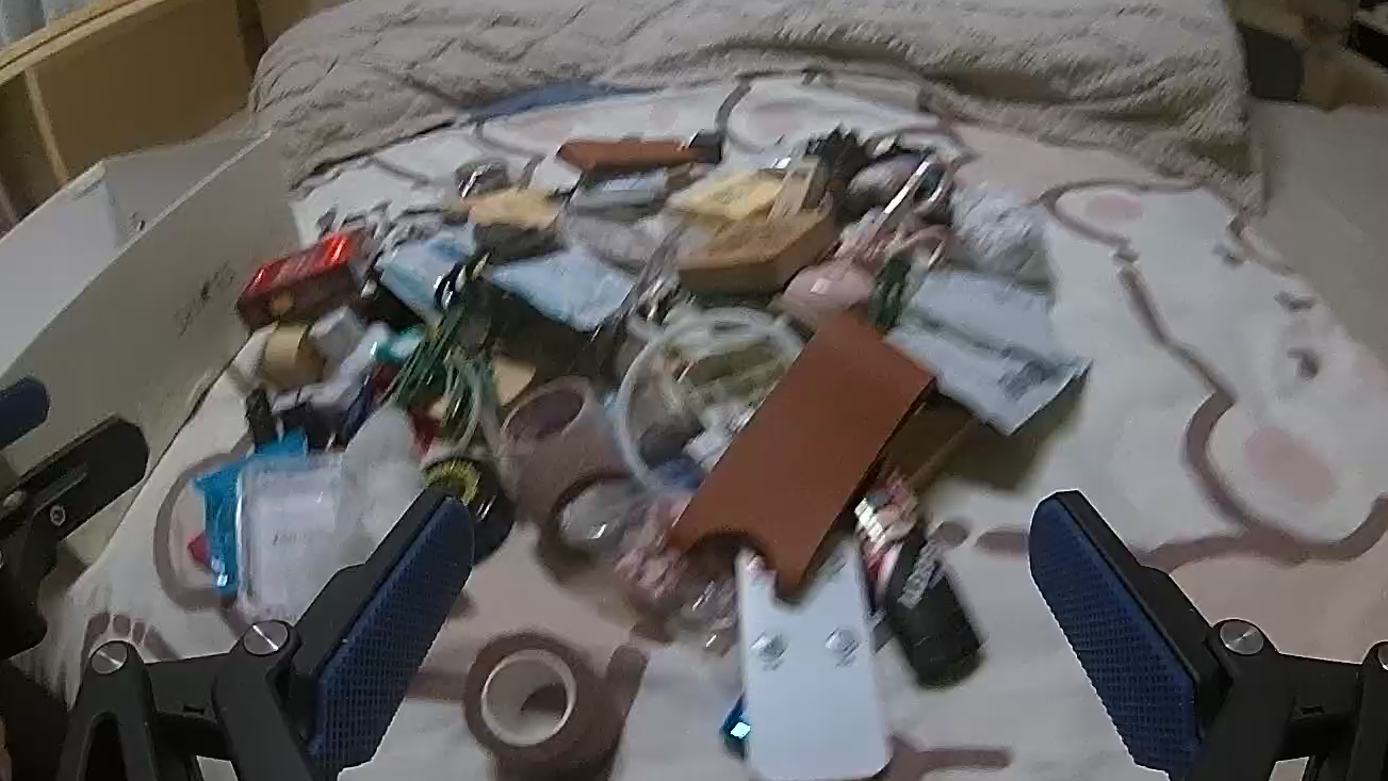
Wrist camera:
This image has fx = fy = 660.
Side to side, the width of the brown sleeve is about five centimetres.
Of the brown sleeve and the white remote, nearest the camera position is the white remote.
